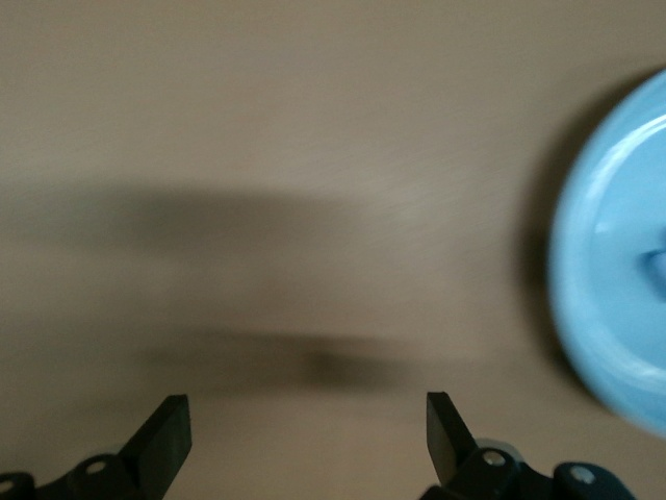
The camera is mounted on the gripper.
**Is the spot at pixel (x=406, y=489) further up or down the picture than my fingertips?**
Down.

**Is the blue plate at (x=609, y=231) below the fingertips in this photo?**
No.

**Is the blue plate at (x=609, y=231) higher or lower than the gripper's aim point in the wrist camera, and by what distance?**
Up 6.4 centimeters.

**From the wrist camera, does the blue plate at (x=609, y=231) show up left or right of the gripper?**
Right.

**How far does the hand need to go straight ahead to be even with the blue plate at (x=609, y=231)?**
5.3 centimeters.

